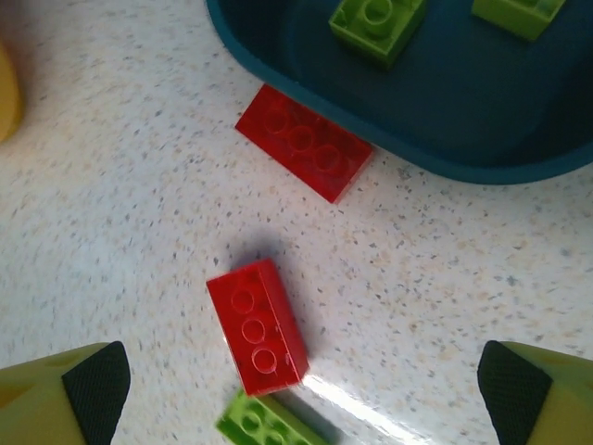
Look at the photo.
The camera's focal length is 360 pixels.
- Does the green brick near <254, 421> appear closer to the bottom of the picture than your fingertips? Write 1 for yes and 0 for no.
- 1.
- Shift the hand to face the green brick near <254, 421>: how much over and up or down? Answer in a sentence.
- Slide 1 inch to the left and 4 inches down.
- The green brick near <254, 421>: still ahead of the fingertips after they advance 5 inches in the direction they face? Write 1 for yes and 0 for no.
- 0
